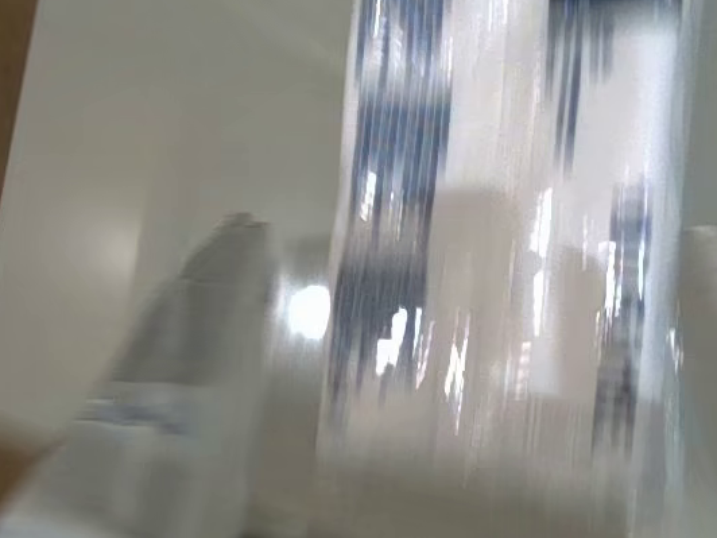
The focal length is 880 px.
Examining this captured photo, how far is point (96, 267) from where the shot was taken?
334 mm

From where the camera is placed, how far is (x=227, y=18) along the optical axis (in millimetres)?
332

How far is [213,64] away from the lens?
1.092 ft

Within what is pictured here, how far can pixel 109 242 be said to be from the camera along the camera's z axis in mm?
333

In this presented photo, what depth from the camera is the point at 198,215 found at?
0.327 metres

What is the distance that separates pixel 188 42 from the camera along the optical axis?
337 mm

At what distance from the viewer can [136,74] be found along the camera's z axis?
13.49 inches
